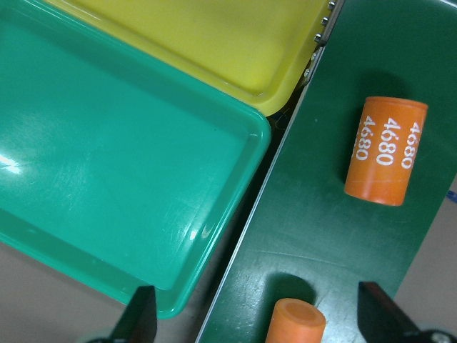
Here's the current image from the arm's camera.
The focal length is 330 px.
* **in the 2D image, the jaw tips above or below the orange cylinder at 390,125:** below
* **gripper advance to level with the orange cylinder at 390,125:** 9.8 centimetres
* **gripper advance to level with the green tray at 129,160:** 21.0 centimetres
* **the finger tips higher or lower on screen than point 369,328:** higher
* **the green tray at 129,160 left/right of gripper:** left
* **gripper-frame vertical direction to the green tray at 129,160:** up
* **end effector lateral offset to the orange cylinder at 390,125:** right: 10.8 centimetres
